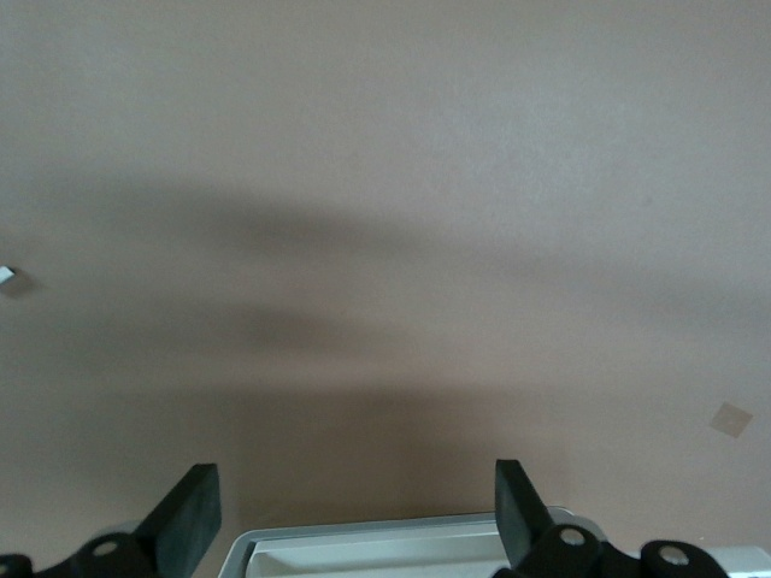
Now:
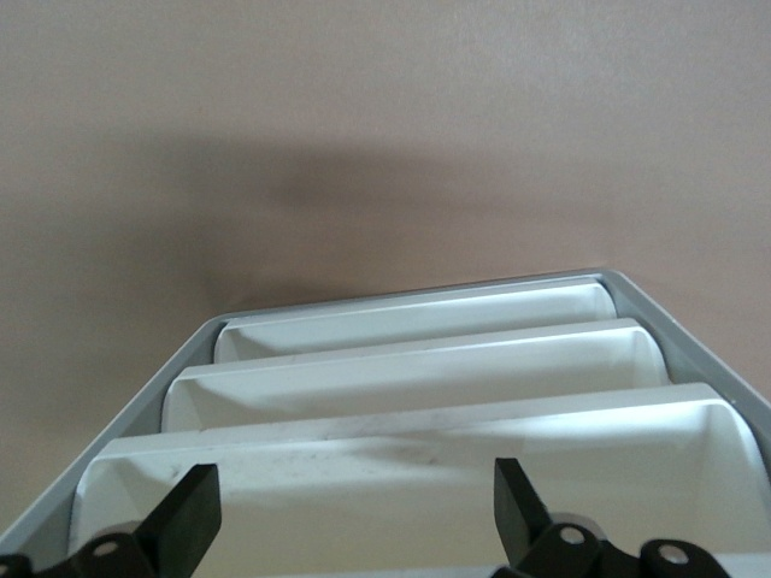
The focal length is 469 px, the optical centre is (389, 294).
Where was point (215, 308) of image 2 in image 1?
[243, 526]
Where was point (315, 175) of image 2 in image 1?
[342, 431]
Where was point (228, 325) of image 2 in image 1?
[257, 547]
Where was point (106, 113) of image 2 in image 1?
[182, 379]
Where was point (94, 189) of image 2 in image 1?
[159, 431]
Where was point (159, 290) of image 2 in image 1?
hidden
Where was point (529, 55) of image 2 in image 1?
[507, 362]
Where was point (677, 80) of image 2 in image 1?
[609, 382]
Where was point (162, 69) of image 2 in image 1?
[233, 353]
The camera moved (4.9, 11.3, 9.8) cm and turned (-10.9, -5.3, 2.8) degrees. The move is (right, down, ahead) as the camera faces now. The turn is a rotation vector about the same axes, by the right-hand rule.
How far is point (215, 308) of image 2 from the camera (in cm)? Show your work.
Same point in image 1: (243, 526)
Lens distortion: small
Without the rotation = (243, 526) rotated by (10.9, 5.3, -2.8) degrees = (306, 425)
Disparity in y = 425 − 308 = 117 px
Pixels from centre = 425 − 294 = 131 px
Depth = (focal length × move down − pixels from centre × move ahead) ÷ disparity = (469 × 11.3 − 131 × 9.8) ÷ 117 = (5299.7 − 1283.8) ÷ 117 = 4015.9 ÷ 117 = 34.3 cm
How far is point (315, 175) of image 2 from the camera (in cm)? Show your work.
Same point in image 1: (342, 431)
Lens distortion: small
Without the rotation = (342, 431) rotated by (10.9, 5.3, -2.8) degrees = (391, 339)
Disparity in y = 339 − 175 = 164 px
Pixels from centre = 339 − 294 = 45 px
Depth = (focal length × move down − pixels from centre × move ahead) ÷ disparity = (469 × 11.3 − 45 × 9.8) ÷ 164 = (5299.7 − 441) ÷ 164 = 4858.7 ÷ 164 = 29.6 cm
